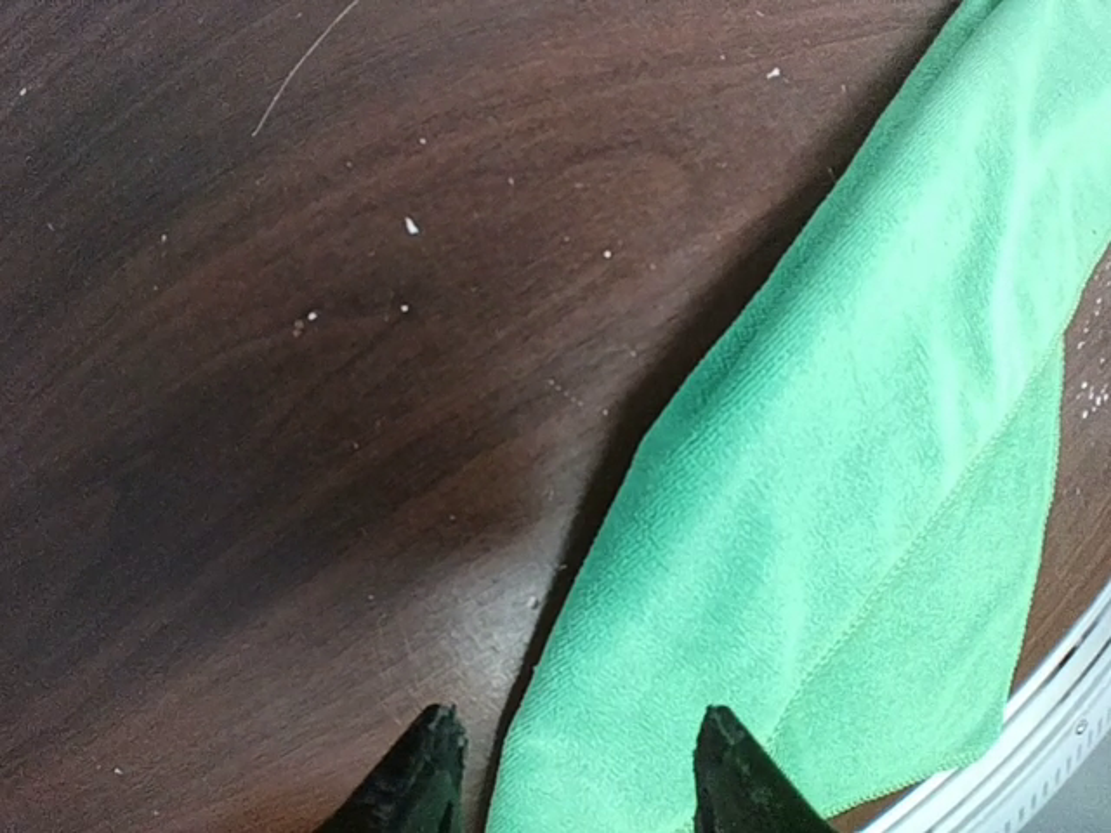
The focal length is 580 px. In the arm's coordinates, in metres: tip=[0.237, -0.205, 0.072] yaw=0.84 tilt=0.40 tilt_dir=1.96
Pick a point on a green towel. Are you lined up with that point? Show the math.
Green towel: pixel (811, 563)
Going straight down, the gripper lands at: (533, 610)
Offset right in the image ≈ 0.081 m
Offset up in the image ≈ 0.010 m
Image right, in the arm's axes = (cos(yaw), sin(yaw)) = (cos(0.84), sin(0.84)) = (0.667, 0.745)
Image up, in the arm's axes = (-sin(yaw), cos(yaw)) = (-0.745, 0.667)
Move = offset right × image right + offset up × image up = 0.081 × (0.667, 0.745) + 0.010 × (-0.745, 0.667) = (0.047, 0.067) m
New position = tip + move = (0.237, -0.205) + (0.047, 0.067) = (0.284, -0.138) m
Length of the move = √(0.047² + 0.067²) = 0.082 m
Lined up (within 0.02 m)? 0.082 ≥ 0.02, so no
